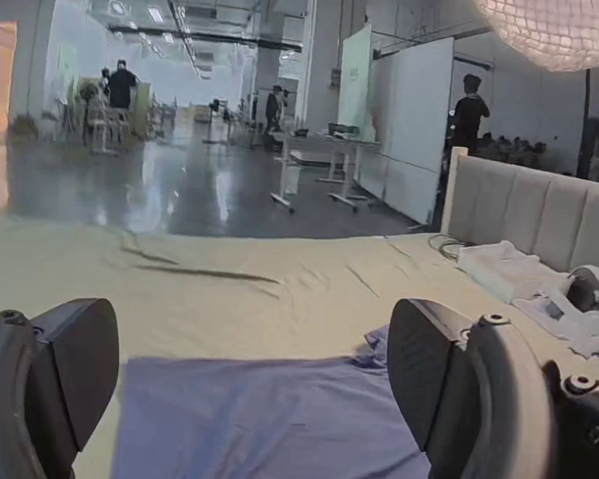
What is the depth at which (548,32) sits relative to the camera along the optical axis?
1.062 m

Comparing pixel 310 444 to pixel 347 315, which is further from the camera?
pixel 347 315

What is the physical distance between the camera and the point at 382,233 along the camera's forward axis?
307.5 cm

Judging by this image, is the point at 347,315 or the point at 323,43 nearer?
the point at 347,315

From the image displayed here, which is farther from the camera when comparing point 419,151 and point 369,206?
point 369,206

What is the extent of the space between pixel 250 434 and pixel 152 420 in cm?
13.8

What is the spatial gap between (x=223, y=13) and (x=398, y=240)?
701.9 cm

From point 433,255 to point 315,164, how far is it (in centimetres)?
485.2

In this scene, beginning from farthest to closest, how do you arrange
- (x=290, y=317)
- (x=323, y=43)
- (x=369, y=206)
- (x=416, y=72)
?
(x=323, y=43)
(x=369, y=206)
(x=416, y=72)
(x=290, y=317)

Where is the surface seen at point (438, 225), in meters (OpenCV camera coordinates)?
(1.291, -0.081, 3.254)

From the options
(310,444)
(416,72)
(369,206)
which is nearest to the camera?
(310,444)

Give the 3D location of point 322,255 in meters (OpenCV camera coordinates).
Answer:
(0.075, 0.055, 1.183)

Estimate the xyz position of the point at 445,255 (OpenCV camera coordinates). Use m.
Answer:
(0.534, 0.078, 1.279)

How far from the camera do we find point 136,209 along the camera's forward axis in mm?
2977

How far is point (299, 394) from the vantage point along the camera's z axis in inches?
22.78

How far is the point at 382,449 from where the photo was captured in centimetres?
47.5

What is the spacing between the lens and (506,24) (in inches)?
46.25

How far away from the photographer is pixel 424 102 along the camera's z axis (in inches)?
124.40

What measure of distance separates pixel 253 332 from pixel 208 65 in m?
6.821

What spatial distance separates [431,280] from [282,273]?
451mm

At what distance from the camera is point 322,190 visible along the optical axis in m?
4.591

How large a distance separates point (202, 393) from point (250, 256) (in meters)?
0.605

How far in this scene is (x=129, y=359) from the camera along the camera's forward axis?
57.2 cm
